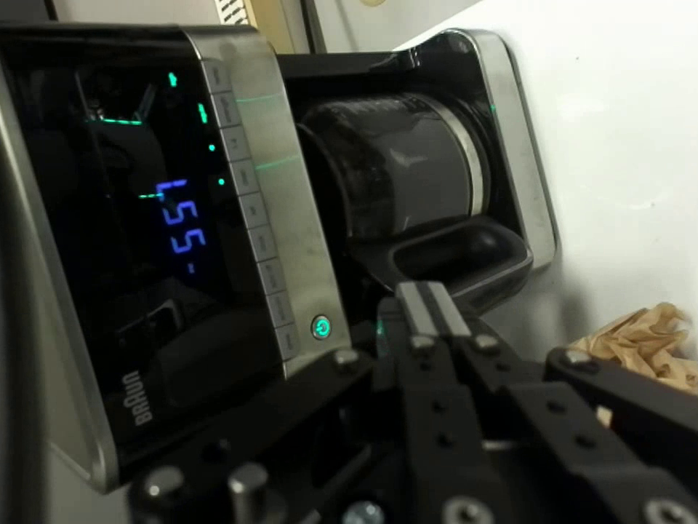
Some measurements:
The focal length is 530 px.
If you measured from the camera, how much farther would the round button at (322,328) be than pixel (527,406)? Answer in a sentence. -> The round button at (322,328) is 16.7 cm farther back.
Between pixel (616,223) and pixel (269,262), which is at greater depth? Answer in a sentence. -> Pixel (616,223), it's more distant.
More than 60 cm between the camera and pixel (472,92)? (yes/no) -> no
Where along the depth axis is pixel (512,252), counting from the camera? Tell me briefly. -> Approximately 35.6 cm.
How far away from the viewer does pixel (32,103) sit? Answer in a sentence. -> That's 19.5 cm.
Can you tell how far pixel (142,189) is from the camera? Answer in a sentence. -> I'd estimate 21.9 cm.
